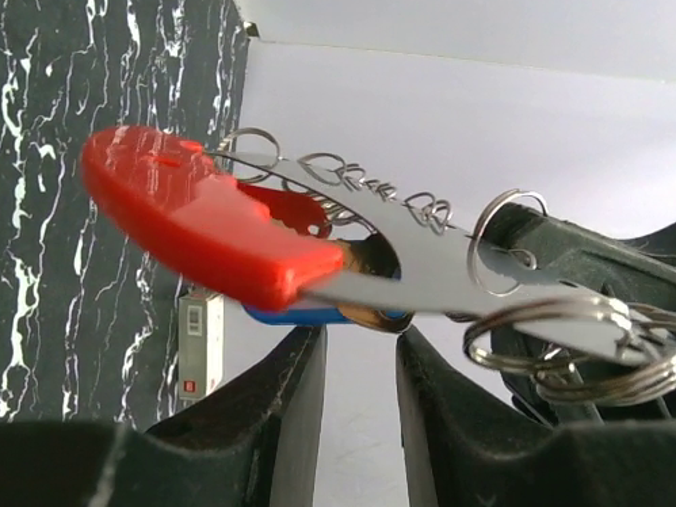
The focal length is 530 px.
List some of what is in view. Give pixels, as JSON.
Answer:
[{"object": "keys", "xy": [274, 317]}]

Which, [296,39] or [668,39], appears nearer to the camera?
[668,39]

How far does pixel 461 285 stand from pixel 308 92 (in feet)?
2.43

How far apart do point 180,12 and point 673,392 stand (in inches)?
20.47

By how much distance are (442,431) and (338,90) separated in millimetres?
780

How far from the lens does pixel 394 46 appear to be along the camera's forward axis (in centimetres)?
79.8

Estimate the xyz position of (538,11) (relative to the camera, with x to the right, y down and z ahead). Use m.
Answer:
(0.260, -0.312, 0.675)

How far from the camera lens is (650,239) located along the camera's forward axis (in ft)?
0.61

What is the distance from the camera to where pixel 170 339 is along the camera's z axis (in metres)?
0.55

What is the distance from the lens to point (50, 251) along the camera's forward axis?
0.34 m

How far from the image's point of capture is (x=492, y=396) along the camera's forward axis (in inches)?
3.51

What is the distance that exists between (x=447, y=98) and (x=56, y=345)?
2.074 ft

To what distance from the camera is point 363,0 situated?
2.307 feet

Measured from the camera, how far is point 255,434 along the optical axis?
0.236ft

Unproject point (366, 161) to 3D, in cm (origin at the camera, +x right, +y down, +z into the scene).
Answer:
(4.3, -13.3, 78.1)

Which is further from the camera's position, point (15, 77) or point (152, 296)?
point (152, 296)

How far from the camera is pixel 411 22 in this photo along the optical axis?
73.3 cm
